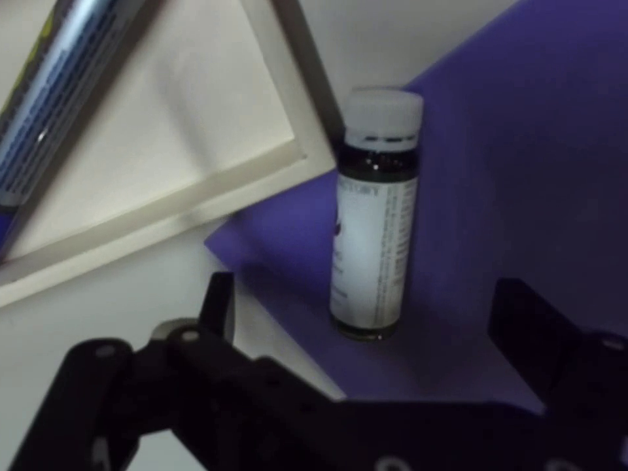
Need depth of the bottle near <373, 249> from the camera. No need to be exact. 15 cm
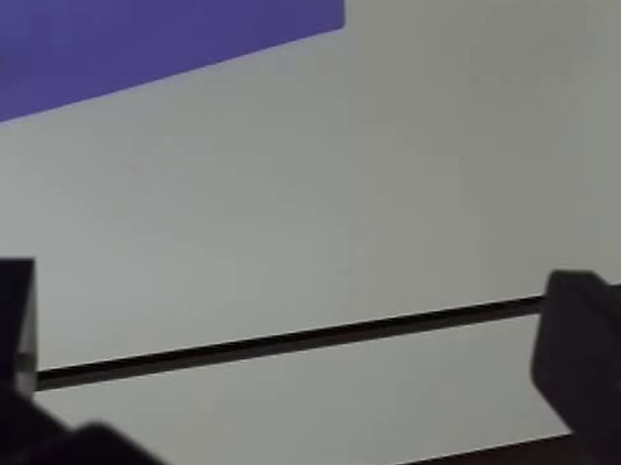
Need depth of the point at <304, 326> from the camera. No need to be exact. 68 cm
